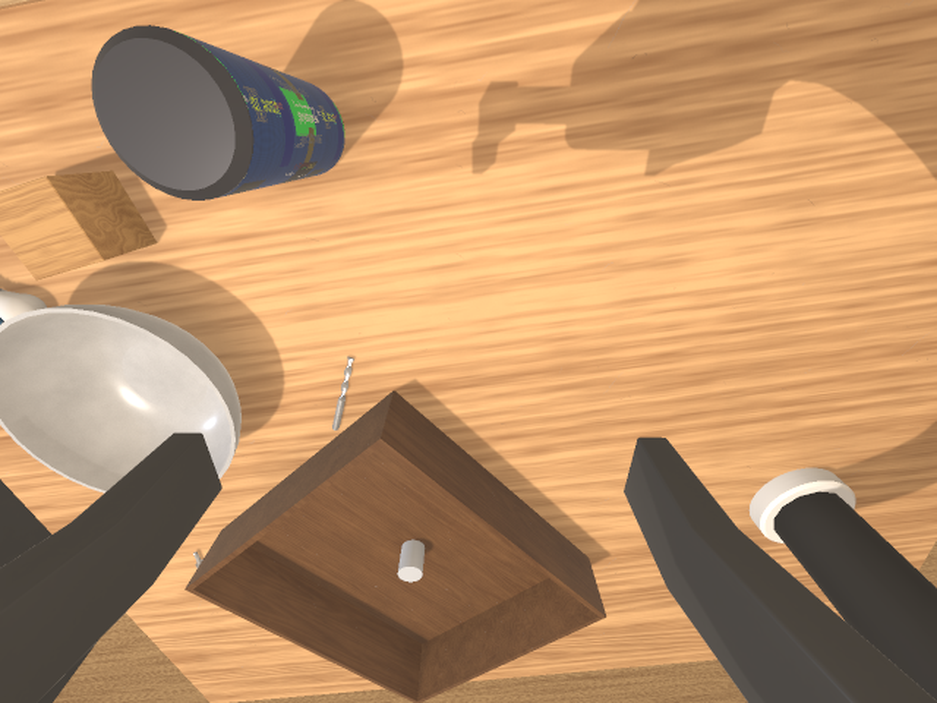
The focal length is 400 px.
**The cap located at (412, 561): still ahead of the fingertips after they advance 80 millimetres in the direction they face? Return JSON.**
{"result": true}

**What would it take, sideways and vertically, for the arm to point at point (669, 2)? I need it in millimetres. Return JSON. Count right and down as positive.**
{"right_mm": 125, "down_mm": -138}

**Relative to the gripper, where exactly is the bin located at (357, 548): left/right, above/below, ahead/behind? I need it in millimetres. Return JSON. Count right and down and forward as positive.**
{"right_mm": -110, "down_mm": 327, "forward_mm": 220}

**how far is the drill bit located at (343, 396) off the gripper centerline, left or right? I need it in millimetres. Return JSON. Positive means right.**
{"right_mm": -97}

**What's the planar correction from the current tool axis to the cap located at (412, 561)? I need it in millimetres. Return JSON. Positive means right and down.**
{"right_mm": -47, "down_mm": 313}

